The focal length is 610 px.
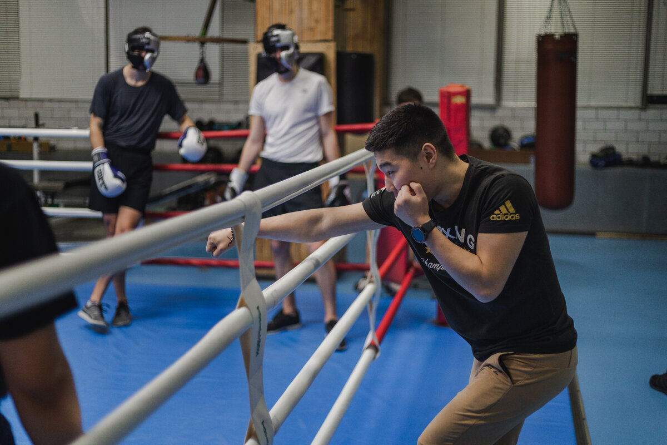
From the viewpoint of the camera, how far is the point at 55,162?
149 inches

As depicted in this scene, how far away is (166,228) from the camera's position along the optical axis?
86cm

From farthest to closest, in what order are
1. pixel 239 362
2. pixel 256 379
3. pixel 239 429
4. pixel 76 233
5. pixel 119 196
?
pixel 76 233 → pixel 119 196 → pixel 239 362 → pixel 239 429 → pixel 256 379

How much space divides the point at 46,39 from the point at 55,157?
182 cm

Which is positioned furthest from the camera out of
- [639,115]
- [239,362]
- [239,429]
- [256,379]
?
[639,115]

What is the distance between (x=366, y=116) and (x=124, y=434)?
13.7 feet

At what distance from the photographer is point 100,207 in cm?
377

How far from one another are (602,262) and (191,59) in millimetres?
6597

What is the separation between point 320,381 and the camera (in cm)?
290

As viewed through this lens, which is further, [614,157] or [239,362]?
[614,157]

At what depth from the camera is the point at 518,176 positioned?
145 centimetres

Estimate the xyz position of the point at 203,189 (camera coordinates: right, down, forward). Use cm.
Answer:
(-164, -41, 767)

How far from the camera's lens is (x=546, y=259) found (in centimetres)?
148

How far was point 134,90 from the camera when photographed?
3807 mm

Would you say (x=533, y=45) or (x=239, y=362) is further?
(x=533, y=45)

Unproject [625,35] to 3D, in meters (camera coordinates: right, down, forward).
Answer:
(3.98, -2.55, 8.30)

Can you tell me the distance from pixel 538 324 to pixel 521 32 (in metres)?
8.05

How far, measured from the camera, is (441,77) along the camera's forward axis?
904 centimetres

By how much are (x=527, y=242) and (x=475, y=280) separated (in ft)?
0.69

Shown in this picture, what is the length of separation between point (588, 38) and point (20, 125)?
26.4 feet

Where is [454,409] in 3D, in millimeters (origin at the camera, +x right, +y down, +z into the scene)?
(287, 441, 1442)

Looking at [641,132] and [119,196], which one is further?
[641,132]

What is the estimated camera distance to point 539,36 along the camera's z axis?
5.41m
